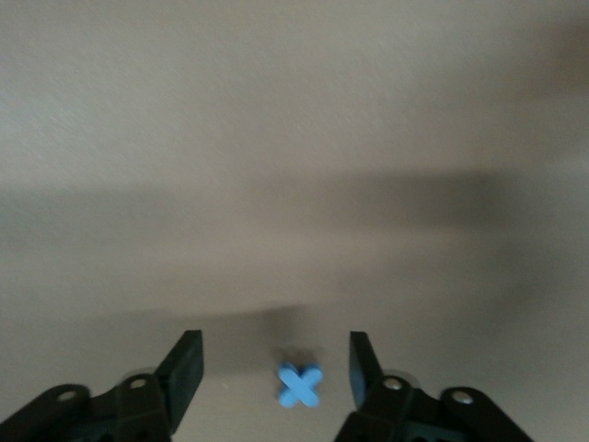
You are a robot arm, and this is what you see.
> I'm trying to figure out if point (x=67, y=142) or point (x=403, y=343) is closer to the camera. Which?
Point (x=67, y=142).
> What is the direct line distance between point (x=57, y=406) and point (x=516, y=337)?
231 mm.
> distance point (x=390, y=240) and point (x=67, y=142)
171 mm.
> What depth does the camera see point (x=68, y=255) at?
182 mm.
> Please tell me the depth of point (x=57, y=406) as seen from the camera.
99 mm.
